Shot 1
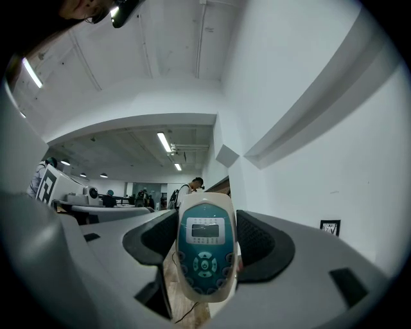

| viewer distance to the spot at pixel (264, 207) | 747 mm |
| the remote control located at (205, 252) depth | 63 mm |
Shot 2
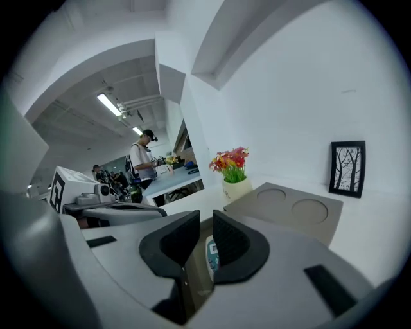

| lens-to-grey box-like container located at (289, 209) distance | 162 mm |
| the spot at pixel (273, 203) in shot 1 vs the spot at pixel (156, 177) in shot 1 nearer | The spot at pixel (273, 203) in shot 1 |
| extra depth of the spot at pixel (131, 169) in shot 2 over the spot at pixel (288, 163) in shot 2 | 920 mm |
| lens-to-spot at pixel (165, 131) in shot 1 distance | 2746 mm |
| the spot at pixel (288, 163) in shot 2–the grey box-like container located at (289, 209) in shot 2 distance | 251 mm |
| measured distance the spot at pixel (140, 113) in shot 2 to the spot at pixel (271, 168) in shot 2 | 4217 mm |
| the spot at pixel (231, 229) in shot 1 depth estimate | 76 mm |
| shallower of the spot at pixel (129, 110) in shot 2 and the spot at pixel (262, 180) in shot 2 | The spot at pixel (262, 180) in shot 2 |
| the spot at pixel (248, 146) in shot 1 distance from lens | 802 mm |
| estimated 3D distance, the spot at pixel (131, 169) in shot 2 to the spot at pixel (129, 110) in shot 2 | 2277 mm |
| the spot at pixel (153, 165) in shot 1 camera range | 5397 mm |
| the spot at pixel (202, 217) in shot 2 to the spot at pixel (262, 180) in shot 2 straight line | 325 mm |
